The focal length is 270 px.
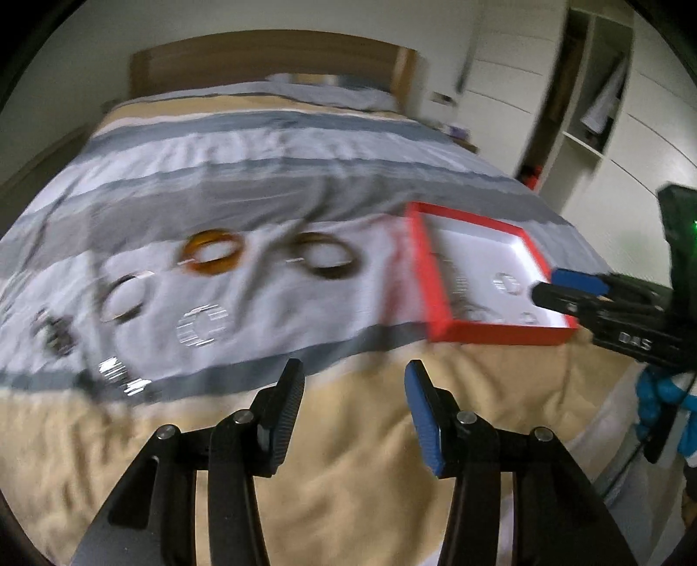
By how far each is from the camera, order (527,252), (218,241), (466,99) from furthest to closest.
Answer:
1. (466,99)
2. (527,252)
3. (218,241)

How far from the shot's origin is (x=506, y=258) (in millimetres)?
373

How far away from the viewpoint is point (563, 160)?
3.665 ft

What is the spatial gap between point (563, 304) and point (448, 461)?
15.0 cm

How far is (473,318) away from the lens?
28.0 centimetres

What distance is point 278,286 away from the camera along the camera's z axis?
0.253 metres

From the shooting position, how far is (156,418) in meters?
0.146

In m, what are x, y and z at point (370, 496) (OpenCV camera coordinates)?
(0.010, 0.126, 0.134)

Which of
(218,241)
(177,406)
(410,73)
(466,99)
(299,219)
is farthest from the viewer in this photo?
(466,99)

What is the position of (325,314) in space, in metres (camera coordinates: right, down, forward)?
(-0.026, 0.016, 0.241)

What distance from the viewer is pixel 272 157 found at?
48.8 cm

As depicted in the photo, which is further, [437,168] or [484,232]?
[437,168]

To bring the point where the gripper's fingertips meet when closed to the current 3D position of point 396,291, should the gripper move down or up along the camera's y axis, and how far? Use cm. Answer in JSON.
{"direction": "up", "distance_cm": 3.9}

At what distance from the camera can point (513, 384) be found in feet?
0.736

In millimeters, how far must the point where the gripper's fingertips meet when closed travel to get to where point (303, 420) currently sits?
73

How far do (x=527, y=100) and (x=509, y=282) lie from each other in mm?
1599

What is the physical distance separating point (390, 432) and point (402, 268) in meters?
0.189

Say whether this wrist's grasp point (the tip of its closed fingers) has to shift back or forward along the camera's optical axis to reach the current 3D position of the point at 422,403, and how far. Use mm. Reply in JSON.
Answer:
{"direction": "back", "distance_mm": 44}

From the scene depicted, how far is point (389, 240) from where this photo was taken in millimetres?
341

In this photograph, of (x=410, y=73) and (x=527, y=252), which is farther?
(x=410, y=73)

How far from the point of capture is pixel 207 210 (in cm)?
32.2

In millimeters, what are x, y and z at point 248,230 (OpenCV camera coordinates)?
(-129, -80, 304)

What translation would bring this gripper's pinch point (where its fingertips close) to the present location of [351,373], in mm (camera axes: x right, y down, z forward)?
(-2, 22, 63)

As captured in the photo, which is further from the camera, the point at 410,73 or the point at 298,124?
the point at 410,73

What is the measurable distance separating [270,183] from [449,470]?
44.3 centimetres

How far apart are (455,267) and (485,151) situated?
173.2 centimetres

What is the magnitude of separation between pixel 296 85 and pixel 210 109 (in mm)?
500
